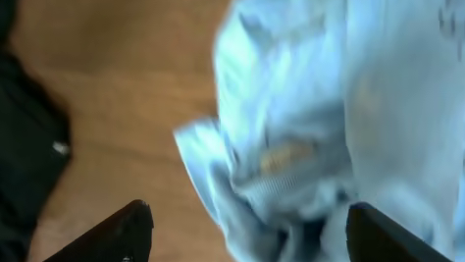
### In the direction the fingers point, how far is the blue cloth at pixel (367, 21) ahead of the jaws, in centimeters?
About 10.2 cm.

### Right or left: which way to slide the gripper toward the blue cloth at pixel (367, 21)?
Right.

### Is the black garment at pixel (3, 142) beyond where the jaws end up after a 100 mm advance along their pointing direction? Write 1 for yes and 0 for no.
1

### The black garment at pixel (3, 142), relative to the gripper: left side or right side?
Left.

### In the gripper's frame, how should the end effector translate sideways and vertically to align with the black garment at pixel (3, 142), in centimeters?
26.6 cm left, 11.1 cm down.

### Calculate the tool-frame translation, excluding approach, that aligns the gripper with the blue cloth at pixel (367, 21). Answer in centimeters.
6.4 cm right, 4.0 cm up.

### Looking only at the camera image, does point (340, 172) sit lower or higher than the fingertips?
Higher.

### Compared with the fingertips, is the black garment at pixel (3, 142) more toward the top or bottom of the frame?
Top.

